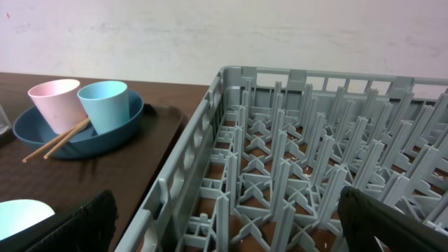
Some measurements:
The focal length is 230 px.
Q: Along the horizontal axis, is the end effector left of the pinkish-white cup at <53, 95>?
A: No
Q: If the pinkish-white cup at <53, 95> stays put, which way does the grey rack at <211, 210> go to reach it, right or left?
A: Left
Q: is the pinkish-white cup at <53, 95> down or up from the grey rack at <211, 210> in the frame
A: Up
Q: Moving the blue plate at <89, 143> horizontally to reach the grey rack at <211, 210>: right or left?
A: Right
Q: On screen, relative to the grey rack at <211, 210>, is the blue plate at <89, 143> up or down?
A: Up
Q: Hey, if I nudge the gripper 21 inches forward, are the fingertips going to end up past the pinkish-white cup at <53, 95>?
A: Yes
